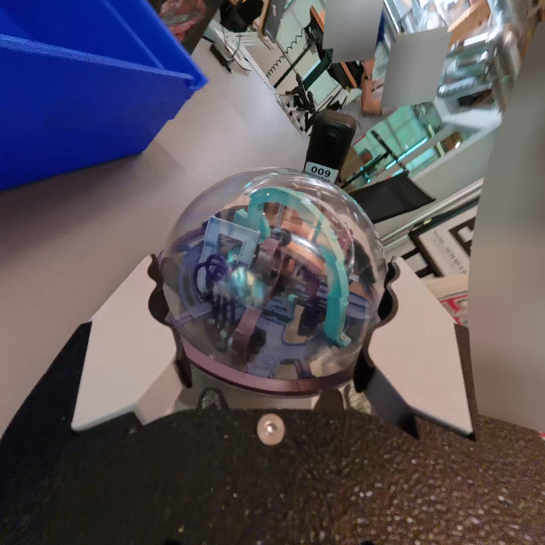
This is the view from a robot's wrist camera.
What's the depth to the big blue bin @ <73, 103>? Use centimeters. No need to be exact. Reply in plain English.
The camera is separated from the big blue bin @ <73, 103> by 12 cm.
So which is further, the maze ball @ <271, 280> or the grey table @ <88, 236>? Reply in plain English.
Checking the maze ball @ <271, 280> against the grey table @ <88, 236>, the farther from the camera turns out to be the grey table.
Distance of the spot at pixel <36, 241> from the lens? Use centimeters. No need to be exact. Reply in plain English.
The spot at pixel <36, 241> sits 14 cm from the camera.
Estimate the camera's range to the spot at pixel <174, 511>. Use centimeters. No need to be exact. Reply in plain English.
The camera sees the spot at pixel <174, 511> at a depth of 4 cm.
